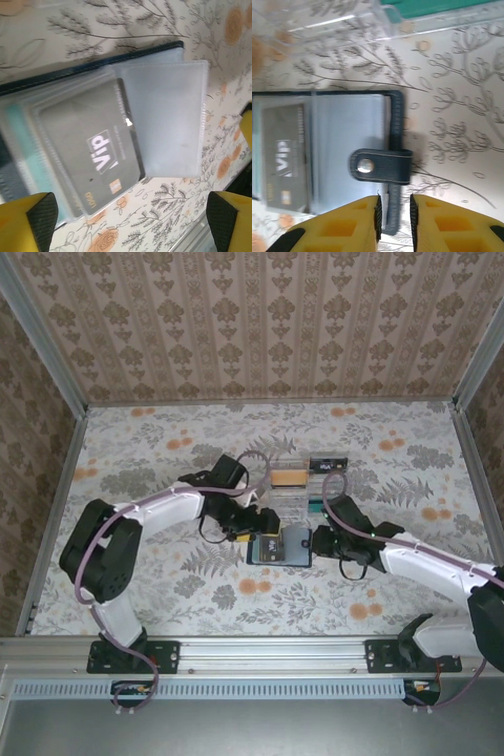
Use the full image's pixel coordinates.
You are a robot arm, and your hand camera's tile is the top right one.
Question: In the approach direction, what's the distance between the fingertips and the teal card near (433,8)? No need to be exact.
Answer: Approx. 8 cm.

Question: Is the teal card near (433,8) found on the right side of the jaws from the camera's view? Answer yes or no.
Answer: yes

